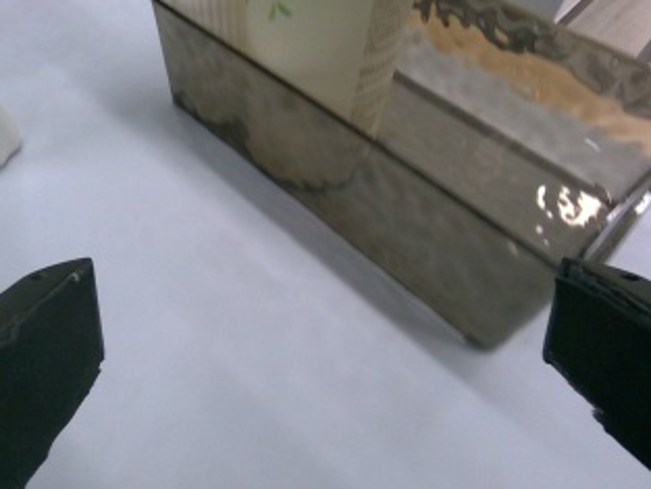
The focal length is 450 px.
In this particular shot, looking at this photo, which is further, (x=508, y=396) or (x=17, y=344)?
(x=508, y=396)

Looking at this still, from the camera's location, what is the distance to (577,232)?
0.28m

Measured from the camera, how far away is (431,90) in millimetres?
340

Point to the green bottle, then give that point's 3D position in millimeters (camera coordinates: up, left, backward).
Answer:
(310, 38), at (89, 7, -195)

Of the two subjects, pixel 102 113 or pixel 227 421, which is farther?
pixel 102 113

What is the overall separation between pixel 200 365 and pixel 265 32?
0.511 feet

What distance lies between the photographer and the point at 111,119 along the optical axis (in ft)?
0.95

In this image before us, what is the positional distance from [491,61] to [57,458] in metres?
0.32

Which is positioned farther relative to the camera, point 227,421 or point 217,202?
point 217,202

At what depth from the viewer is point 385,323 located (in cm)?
23.1

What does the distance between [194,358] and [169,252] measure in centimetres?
6.3

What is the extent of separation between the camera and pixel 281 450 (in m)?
0.19

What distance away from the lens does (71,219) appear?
0.24 metres

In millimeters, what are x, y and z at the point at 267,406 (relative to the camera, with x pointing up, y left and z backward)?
(-73, 26, -201)

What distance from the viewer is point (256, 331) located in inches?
8.66

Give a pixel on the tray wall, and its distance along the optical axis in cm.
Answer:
(425, 227), 20.0 cm

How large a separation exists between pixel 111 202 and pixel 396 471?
0.670 feet

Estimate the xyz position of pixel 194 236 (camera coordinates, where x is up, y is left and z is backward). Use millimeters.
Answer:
(5, 73, -246)

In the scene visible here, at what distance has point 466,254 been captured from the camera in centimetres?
19.2
